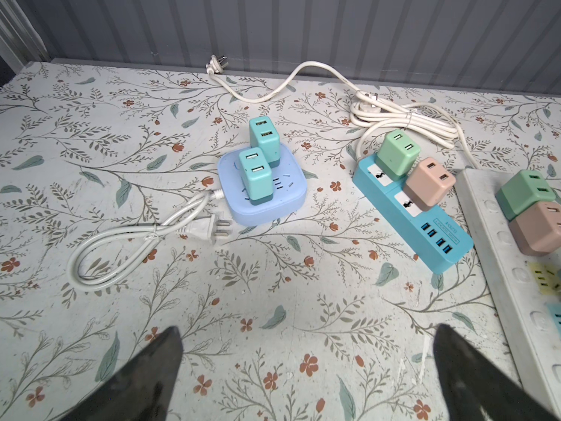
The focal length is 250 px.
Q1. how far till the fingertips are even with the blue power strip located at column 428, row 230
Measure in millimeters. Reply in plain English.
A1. The approach-axis offset between the TCP and the blue power strip located at column 428, row 230 is 180 mm.

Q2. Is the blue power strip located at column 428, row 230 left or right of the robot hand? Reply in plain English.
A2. From the hand's current position, the blue power strip located at column 428, row 230 is to the right.

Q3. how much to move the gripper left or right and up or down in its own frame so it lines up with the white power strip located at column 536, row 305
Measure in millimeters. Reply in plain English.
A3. The in-plane displacement from the gripper axis to the white power strip located at column 536, row 305 amounts to 233 mm to the right and 119 mm down.

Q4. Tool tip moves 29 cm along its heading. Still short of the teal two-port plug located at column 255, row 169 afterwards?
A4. No.

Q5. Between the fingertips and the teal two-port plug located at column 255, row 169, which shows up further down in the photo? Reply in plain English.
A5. In the photo, the fingertips appear further down.

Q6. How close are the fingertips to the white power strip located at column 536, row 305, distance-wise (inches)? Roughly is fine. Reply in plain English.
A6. The straight-line distance between the gripper tips and the white power strip located at column 536, row 305 is 11 in.

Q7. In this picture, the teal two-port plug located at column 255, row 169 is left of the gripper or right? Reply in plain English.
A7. For alignment with the teal two-port plug located at column 255, row 169, the direction of travel is left.

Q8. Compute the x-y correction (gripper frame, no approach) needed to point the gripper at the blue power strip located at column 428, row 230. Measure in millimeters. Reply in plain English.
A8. To line the gripper up with the blue power strip located at column 428, row 230 in its own frame, it should move 142 mm to the right and 76 mm down.

